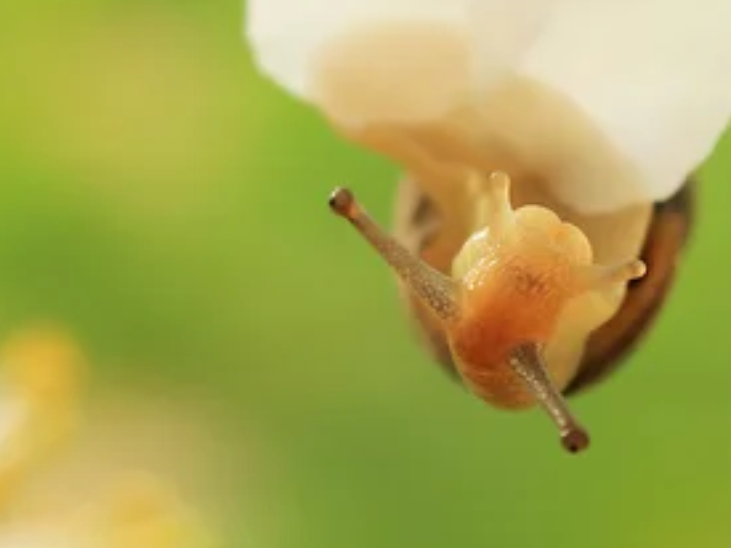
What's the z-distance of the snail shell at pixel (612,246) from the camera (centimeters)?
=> 13.4 cm
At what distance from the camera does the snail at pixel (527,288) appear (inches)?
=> 5.2 in
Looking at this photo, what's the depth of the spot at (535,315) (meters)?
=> 0.134 m
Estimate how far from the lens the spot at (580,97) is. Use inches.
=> 5.1 in
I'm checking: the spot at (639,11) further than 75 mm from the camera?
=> yep
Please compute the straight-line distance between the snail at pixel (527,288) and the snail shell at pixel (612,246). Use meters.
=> 0.004 m
